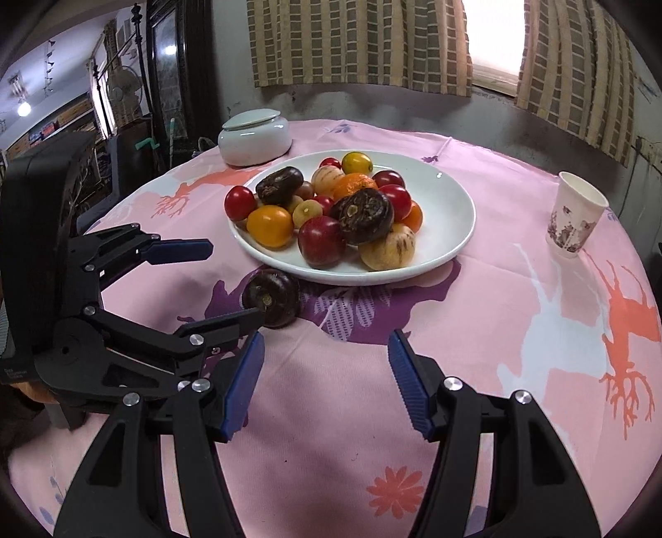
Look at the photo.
From the viewpoint of this photo, the spot at pixel (202, 368) is 102 millimetres away.
The spot at pixel (499, 247) has a depth from the camera of 219 millimetres.
The z-distance from the camera to the spot at pixel (386, 213) is 161 millimetres.
Between the spot at pixel (241, 284) and the spot at pixel (285, 82), the lens is nearest to the spot at pixel (241, 284).
Between the spot at pixel (120, 330) and the spot at pixel (240, 251), the more distant from the lens is the spot at pixel (240, 251).
